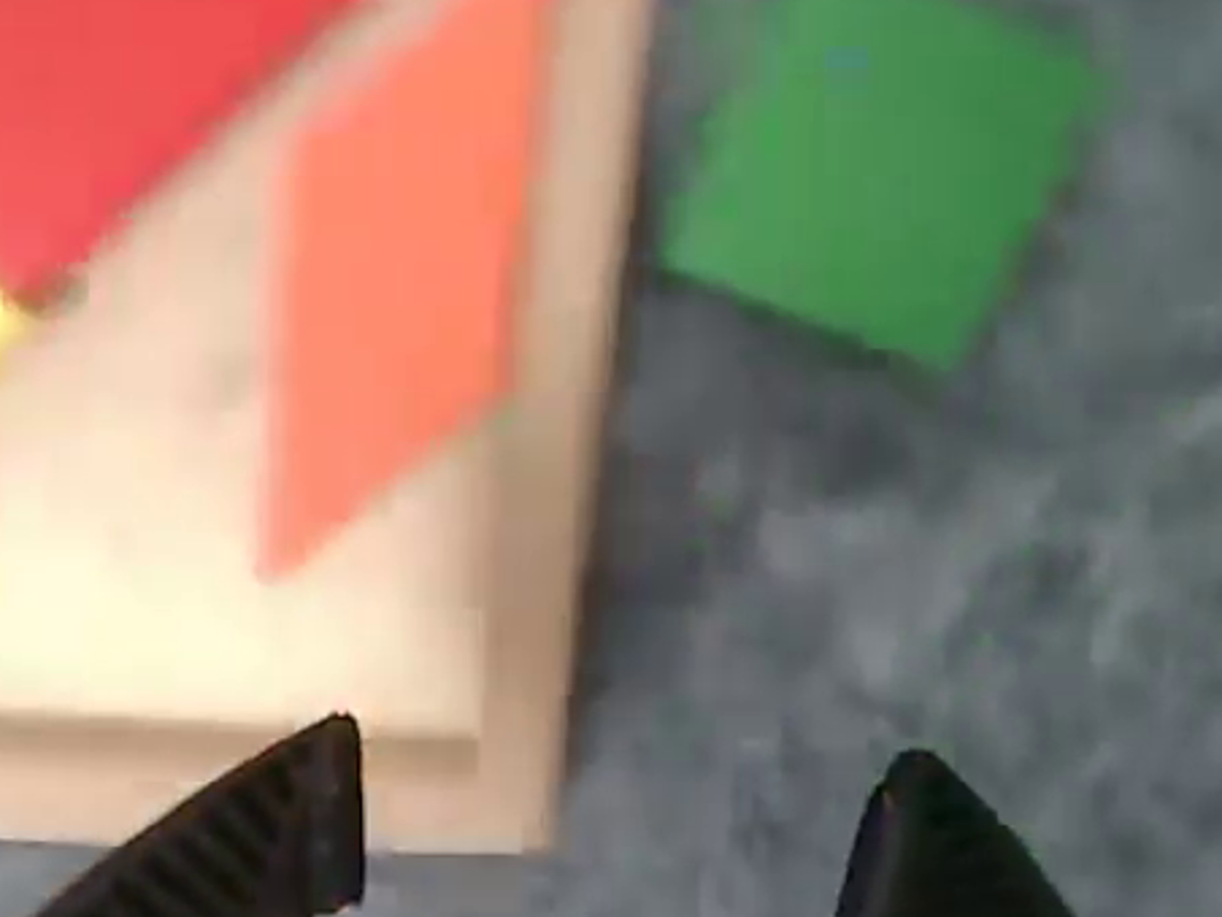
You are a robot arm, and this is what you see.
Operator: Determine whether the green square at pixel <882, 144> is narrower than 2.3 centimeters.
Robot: No
